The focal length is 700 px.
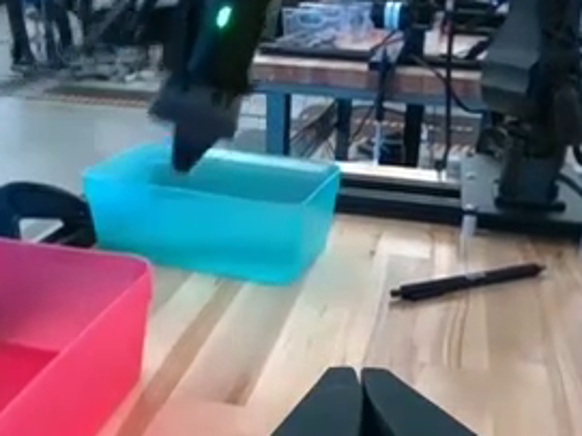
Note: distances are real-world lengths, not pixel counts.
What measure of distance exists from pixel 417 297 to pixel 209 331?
157 mm

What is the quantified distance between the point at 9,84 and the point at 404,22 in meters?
4.490

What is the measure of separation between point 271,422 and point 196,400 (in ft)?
0.150

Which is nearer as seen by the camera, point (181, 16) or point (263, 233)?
point (181, 16)

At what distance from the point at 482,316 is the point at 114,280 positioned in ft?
0.834

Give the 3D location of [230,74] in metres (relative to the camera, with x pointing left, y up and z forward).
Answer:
(0.039, 0.093, 0.469)

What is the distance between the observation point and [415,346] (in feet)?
1.460

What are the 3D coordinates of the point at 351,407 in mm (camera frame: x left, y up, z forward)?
(-8, -24, 86)

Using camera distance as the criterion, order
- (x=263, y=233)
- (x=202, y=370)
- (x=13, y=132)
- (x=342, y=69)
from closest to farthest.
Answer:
(x=202, y=370) → (x=263, y=233) → (x=342, y=69) → (x=13, y=132)

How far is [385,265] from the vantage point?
56.9 cm

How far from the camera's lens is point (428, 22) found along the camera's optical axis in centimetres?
165.8

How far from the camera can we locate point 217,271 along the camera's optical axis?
0.540 m

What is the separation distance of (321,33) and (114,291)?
1.672 meters

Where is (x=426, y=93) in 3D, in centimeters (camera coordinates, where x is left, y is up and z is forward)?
(-30.9, 28.0, 160.8)

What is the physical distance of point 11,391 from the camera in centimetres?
38.2

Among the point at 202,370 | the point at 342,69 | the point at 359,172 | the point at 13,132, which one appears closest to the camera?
the point at 202,370

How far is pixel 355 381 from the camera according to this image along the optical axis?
0.095 m

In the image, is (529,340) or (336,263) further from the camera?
(336,263)

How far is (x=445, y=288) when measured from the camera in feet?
1.705

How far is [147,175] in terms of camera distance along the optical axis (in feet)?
2.036

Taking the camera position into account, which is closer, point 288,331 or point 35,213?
point 288,331

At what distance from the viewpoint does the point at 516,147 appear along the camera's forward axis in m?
0.643

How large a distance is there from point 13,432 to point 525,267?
1.363ft
